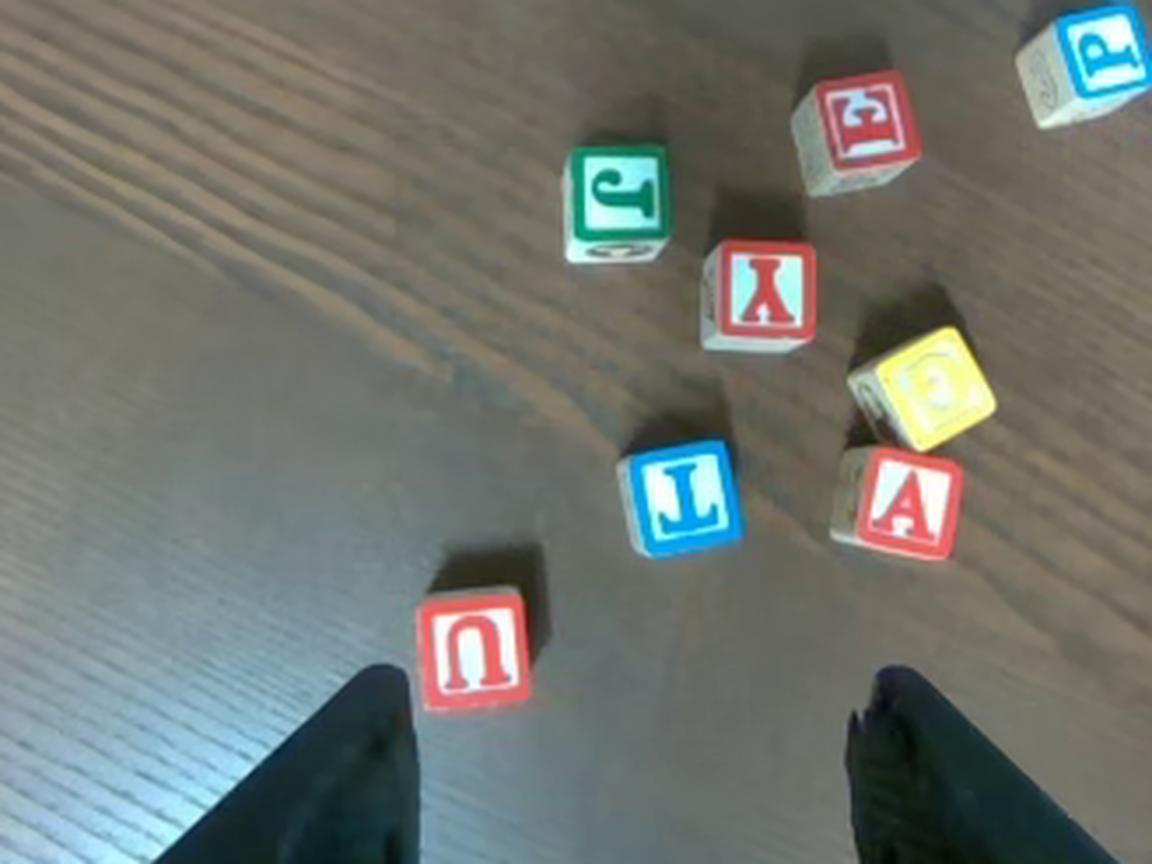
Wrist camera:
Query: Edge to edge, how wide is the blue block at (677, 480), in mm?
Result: 32 mm.
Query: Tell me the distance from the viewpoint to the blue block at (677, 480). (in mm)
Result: 338 mm.
